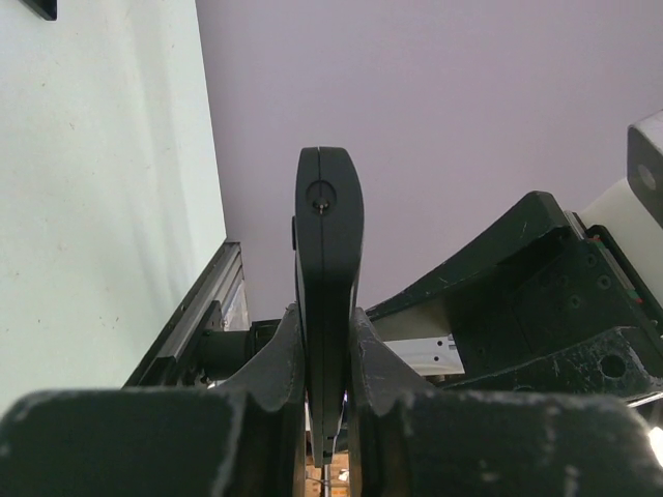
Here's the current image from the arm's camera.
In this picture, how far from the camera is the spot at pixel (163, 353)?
Looks like 43.0 cm.

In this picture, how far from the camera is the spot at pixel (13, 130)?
Looks like 23.1 cm.

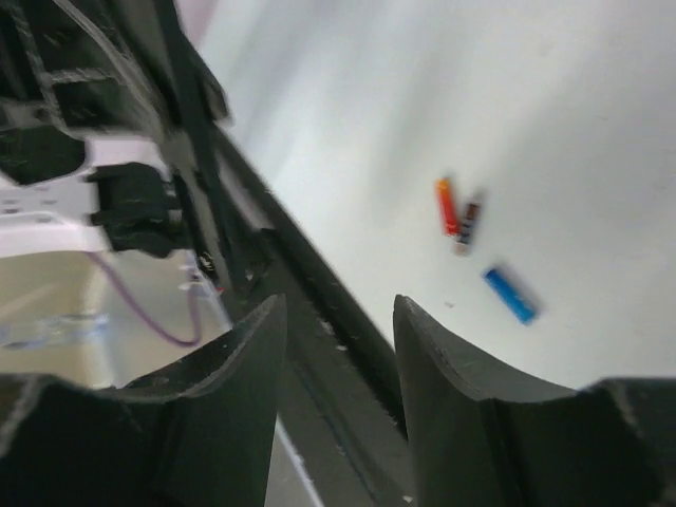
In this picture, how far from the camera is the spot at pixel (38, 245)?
Looks like 38.3 cm.

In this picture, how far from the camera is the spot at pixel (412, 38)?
Looks like 34.3 cm.

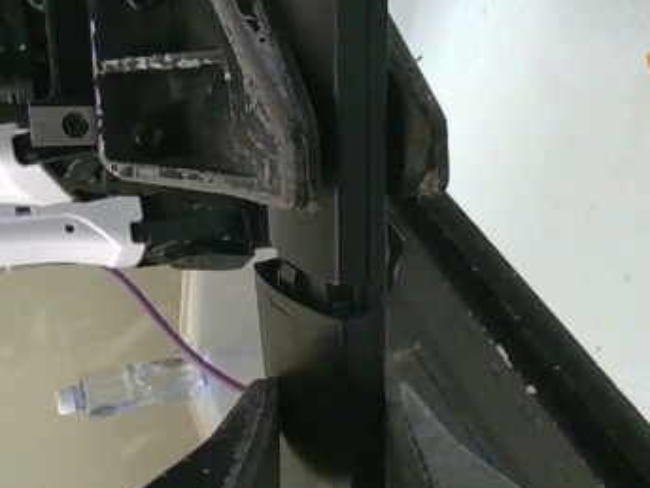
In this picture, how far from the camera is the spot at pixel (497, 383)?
Looks like 38.7 cm.

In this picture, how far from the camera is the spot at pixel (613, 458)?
Looks like 32.4 cm.

